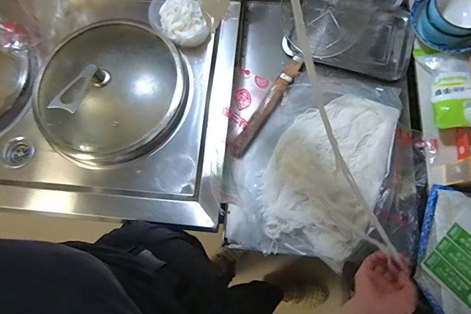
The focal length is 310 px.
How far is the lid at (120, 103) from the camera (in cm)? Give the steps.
Endpoints: (35, 93), (190, 93)
Real size ≈ 32.2 cm
Size in the image = 190 - 35 = 155 px
Distance from the camera = focal length * real size / size in the image = 310 * 32.2 / 155 = 64.4 cm
